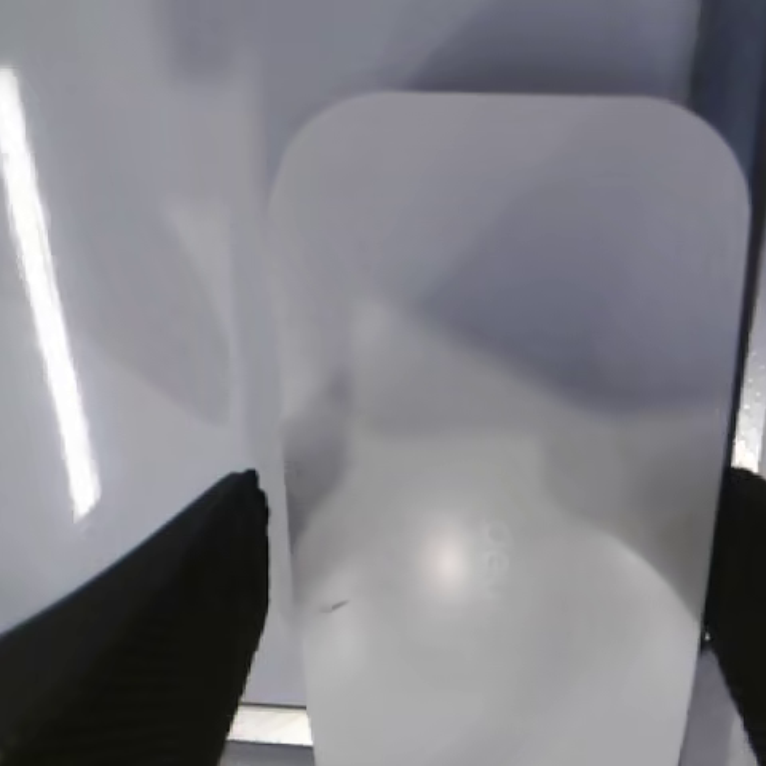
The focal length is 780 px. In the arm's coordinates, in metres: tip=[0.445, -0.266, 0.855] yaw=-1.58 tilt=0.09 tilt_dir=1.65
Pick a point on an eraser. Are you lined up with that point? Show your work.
Eraser: pixel (501, 367)
Spot straight below the gripper: (481, 518)
Error right in the image ≈ 0.003 m
Error up in the image ≈ 0.028 m
Image right, in the arm's axes = (cos(yaw), sin(yaw)) = (cos(-1.58), sin(-1.58)) = (-0.009, -1.000)
Image up, in the arm's axes = (-sin(yaw), cos(yaw)) = (1.000, -0.009)
Move = error right · image right + error up · image up = 0.003 · (-0.009, -1.000) + 0.028 · (1.000, -0.009) = (0.028, -0.003) m
Goal = tip + move = (0.445, -0.266) + (0.028, -0.003) = (0.473, -0.269) m
Distance to move = √(0.028² + (-0.003)²) = 0.028 m
Lined up (within 0.02 m)? 0.028 ≥ 0.02, so no
